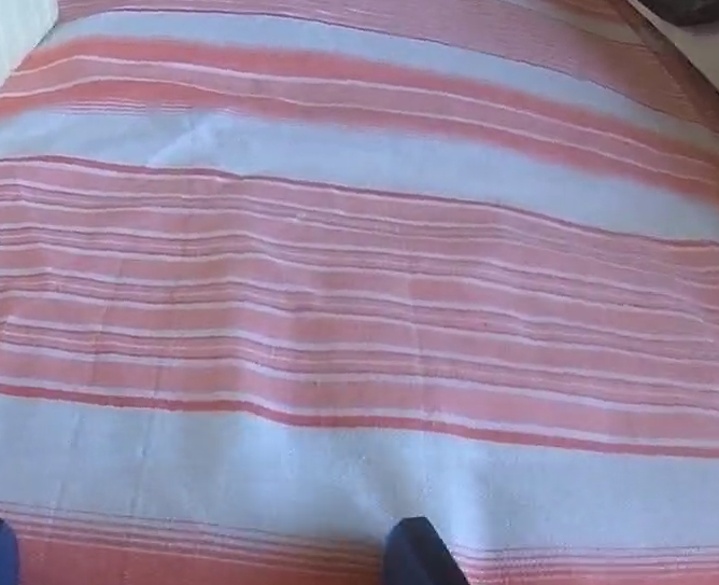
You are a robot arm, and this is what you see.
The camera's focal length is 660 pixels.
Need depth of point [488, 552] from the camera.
Roughly 12.4 cm.
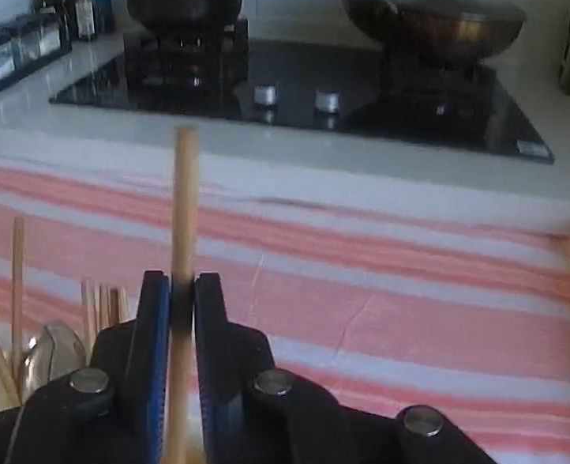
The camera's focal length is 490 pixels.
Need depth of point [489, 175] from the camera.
Roughly 56.2 cm.
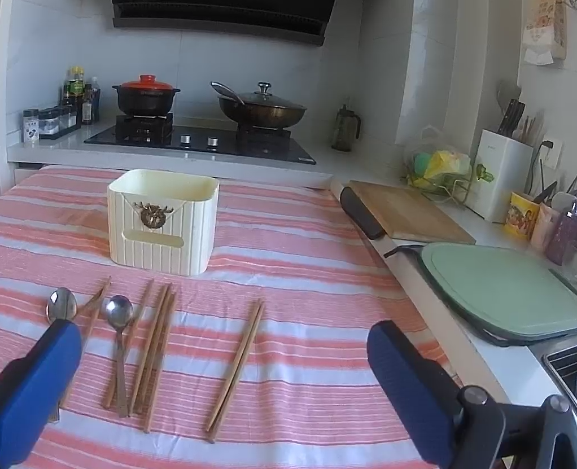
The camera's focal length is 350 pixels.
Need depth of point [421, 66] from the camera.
Roughly 100.4 cm.
